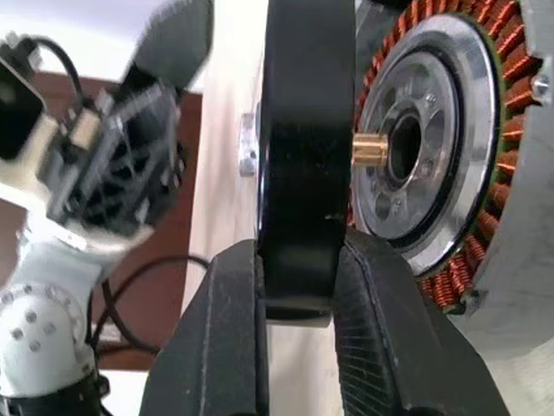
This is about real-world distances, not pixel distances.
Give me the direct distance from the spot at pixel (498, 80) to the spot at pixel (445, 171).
Around 2.1 centimetres
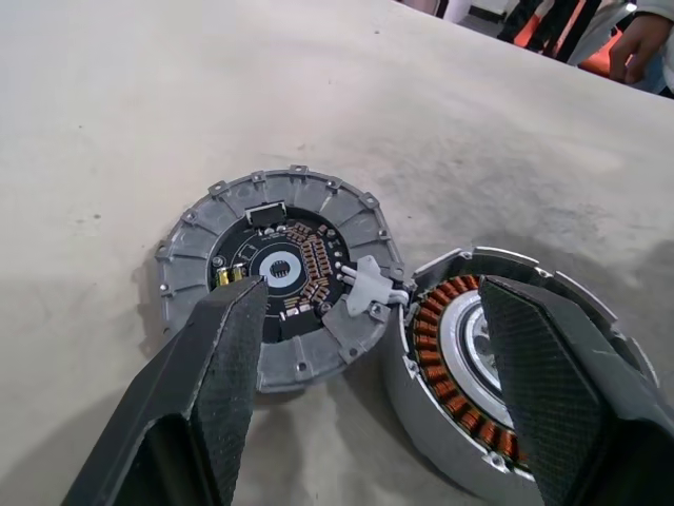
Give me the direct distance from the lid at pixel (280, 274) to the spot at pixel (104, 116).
Around 15.8 centimetres
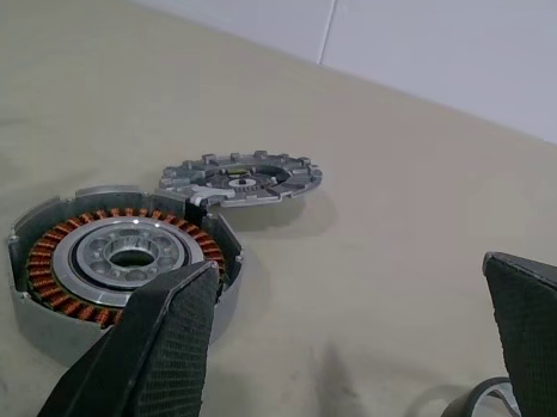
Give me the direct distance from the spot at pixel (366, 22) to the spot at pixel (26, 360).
Around 53.4 centimetres
